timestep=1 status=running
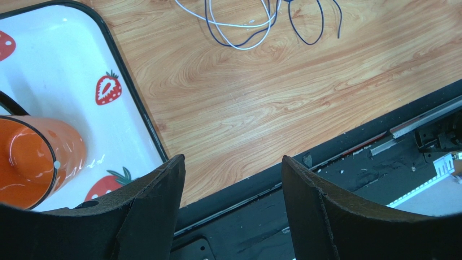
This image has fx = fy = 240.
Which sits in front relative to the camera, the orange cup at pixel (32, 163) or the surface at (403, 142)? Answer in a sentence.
It's the orange cup at pixel (32, 163).
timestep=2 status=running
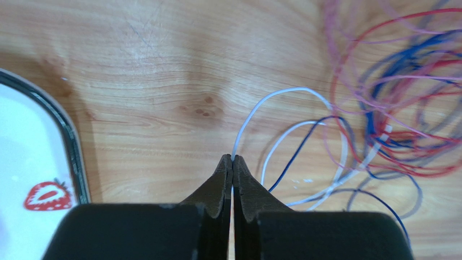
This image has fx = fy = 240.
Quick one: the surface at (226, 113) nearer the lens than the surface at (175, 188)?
yes
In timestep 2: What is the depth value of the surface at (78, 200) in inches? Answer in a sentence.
The surface at (78, 200) sits about 6.6 inches away.
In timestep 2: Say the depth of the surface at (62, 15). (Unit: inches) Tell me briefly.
4.8 inches or so.
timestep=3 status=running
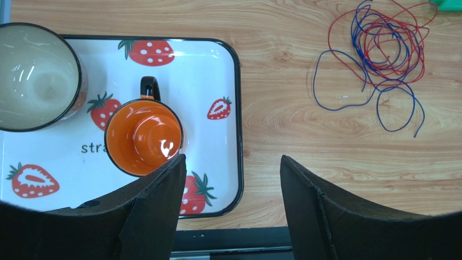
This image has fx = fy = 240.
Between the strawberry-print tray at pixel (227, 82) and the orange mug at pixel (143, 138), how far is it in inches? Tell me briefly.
6.0 inches or so.
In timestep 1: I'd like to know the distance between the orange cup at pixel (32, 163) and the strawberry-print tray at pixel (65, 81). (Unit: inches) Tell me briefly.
Roughly 4.0 inches.
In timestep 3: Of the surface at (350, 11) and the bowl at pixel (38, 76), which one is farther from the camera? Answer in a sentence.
The surface at (350, 11), it's more distant.
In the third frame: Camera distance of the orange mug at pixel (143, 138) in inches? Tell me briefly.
Looks like 13.3 inches.
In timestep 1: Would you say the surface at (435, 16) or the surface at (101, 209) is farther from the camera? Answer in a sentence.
The surface at (435, 16) is the farther one.
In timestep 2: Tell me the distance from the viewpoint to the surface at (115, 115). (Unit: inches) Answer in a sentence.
The surface at (115, 115) sits about 6.2 inches away.
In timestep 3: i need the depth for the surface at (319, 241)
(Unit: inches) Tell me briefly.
3.1 inches, roughly.
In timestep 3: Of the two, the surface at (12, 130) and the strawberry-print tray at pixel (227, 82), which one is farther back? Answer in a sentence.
The strawberry-print tray at pixel (227, 82) is further away.
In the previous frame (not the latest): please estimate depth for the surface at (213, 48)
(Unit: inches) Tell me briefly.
Looks like 5.7 inches.
